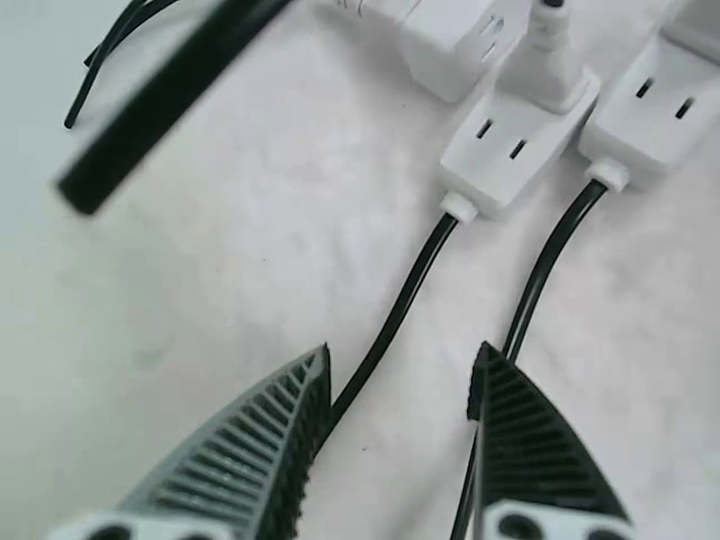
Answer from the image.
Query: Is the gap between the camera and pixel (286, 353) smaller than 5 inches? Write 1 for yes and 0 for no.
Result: 0
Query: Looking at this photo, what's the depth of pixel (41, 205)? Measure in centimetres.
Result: I'd say 19 centimetres.
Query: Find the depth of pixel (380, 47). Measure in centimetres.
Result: 17 centimetres.
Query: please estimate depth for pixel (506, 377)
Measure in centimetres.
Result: Close to 12 centimetres.
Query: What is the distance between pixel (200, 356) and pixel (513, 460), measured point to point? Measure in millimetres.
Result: ~108 millimetres
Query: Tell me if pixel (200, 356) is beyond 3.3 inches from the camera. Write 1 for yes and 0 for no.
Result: 1
